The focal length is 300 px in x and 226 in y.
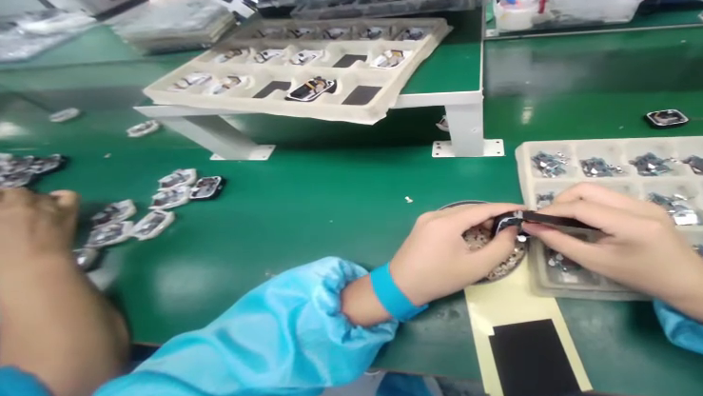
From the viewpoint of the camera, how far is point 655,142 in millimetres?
256

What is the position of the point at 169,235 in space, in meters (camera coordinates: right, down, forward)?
(-0.227, 0.060, 0.499)

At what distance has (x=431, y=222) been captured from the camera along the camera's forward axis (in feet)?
0.793

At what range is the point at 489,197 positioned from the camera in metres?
0.358

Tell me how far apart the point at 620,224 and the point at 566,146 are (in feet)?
0.654

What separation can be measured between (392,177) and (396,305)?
0.738ft

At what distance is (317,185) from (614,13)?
0.705 m

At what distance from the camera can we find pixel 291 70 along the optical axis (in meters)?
0.341

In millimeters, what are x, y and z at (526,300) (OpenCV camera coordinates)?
(162, 131, 261)

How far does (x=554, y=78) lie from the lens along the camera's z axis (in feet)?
1.930

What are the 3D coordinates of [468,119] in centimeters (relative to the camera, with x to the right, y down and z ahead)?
(12.5, -11.5, 29.9)

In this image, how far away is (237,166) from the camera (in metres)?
0.531

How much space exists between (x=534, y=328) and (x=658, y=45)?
0.794m

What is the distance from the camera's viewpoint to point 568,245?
0.656ft

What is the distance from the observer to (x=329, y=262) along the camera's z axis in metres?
0.302

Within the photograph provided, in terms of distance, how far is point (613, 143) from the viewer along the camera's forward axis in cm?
27.8
